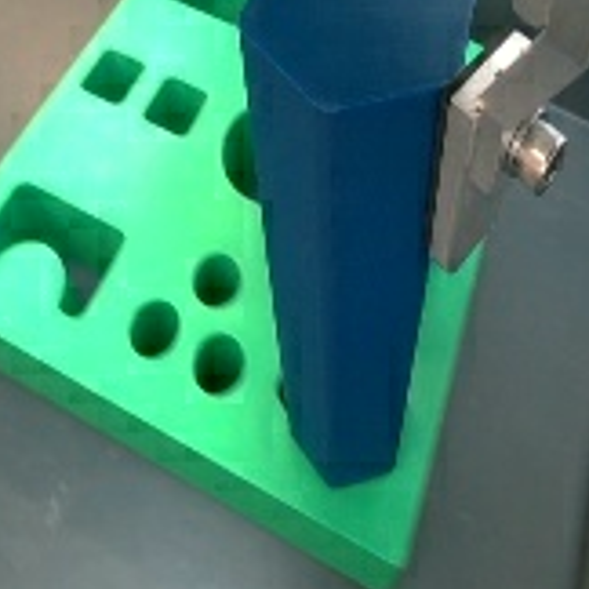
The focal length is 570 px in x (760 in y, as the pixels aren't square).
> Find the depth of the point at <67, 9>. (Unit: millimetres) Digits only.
407
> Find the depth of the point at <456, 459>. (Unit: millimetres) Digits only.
283
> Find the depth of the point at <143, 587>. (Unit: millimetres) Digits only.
263
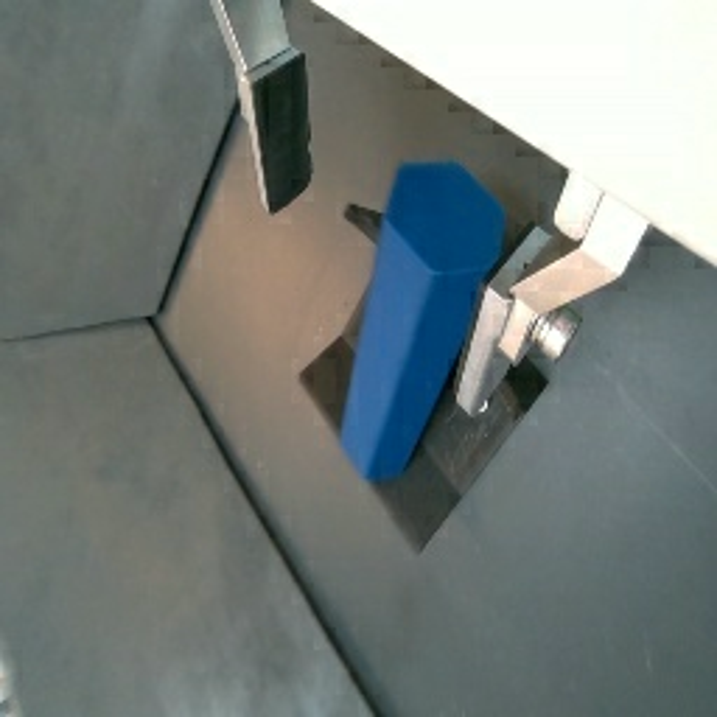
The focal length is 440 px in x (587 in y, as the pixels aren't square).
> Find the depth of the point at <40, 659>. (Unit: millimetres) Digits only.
340
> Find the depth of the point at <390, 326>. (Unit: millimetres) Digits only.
187
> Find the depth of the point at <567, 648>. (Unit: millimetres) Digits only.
264
